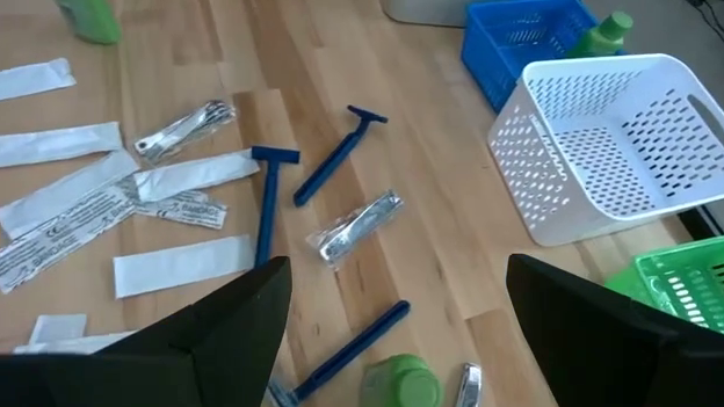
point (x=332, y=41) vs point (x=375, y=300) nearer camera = point (x=375, y=300)
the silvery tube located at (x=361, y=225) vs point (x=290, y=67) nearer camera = silvery tube located at (x=361, y=225)
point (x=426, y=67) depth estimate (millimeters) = 408
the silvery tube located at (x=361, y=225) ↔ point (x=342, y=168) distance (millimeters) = 59
